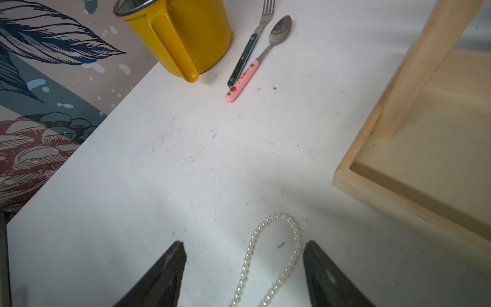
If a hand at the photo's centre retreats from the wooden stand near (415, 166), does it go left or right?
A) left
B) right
A
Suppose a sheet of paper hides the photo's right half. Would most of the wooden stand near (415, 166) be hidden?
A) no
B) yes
B
